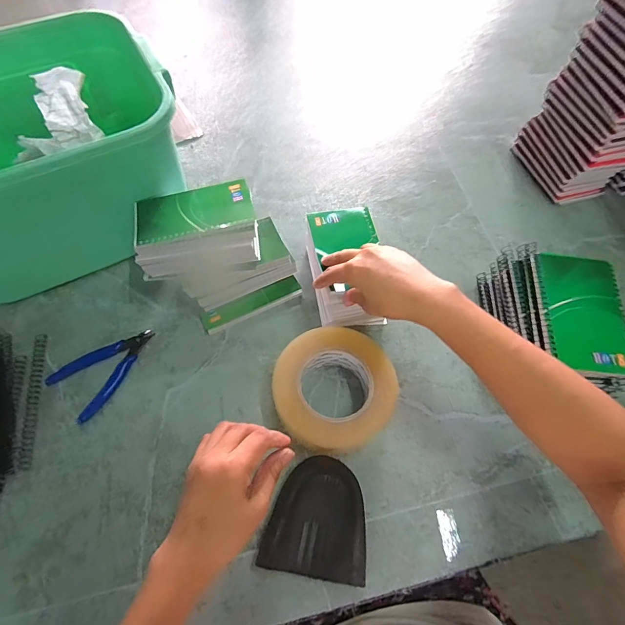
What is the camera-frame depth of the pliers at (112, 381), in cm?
46.7
